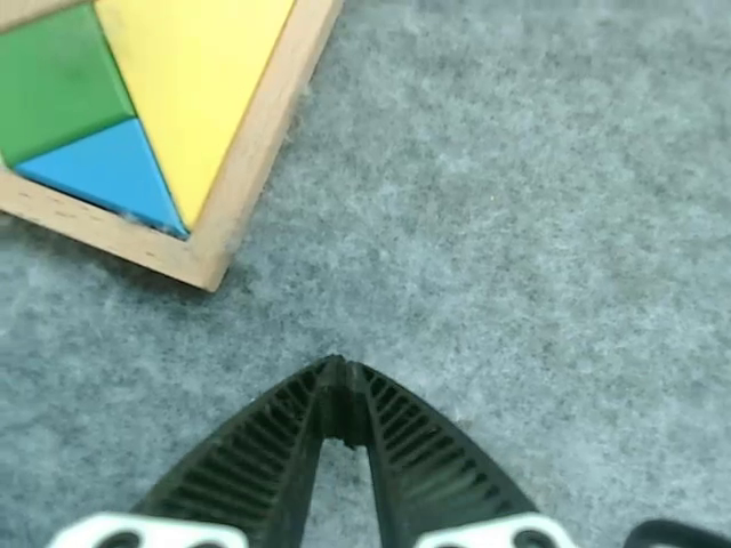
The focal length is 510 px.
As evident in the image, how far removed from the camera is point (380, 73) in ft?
0.483

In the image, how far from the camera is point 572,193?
145 mm

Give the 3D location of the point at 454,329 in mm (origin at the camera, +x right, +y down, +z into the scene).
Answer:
(20, 15, 138)

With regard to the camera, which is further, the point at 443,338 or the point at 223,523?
the point at 443,338

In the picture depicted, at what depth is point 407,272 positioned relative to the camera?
0.140 metres

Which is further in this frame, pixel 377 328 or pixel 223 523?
pixel 377 328

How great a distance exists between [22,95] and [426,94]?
0.347ft

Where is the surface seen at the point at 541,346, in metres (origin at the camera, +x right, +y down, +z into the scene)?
(0.044, 0.019, 0.139)

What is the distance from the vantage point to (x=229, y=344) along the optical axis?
0.440 feet

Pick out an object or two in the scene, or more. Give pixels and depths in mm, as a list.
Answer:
- light-blue triangle (109, 171): 130 mm

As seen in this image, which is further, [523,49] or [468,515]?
[523,49]

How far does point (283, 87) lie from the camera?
0.452 feet

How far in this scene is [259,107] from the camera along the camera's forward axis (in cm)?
13.7

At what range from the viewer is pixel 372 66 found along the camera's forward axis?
0.484ft

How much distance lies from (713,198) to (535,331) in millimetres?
65

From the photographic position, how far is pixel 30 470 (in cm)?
12.7

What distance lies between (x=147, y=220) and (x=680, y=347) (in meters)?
0.144

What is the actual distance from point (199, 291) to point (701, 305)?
13.7cm
